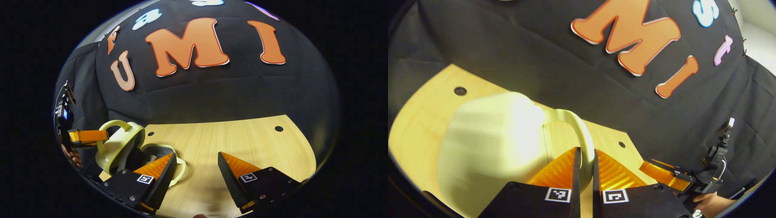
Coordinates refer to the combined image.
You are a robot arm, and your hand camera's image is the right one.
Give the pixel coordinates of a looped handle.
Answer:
(581, 138)

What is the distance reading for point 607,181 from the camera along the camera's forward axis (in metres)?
0.098

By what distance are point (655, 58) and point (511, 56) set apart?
1.771 ft

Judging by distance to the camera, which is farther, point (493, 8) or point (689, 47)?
point (689, 47)

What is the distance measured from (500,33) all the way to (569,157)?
0.485 m

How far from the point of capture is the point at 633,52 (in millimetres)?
446

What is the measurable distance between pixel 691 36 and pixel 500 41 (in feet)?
2.410

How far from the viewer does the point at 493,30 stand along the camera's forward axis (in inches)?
13.62

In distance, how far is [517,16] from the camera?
0.329 metres

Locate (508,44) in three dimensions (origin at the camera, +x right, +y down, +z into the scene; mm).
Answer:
(-260, -245, 401)

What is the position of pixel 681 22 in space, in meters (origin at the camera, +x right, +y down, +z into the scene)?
(0.393, -0.366, 0.355)

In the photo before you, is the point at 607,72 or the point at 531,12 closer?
the point at 531,12

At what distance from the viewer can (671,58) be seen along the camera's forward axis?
17.57 inches

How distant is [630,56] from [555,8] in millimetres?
319

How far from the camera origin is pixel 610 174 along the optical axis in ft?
0.353

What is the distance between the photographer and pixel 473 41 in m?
0.354

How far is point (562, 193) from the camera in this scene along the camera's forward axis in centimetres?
7.6

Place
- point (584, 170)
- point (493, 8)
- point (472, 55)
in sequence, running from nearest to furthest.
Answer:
point (584, 170)
point (493, 8)
point (472, 55)
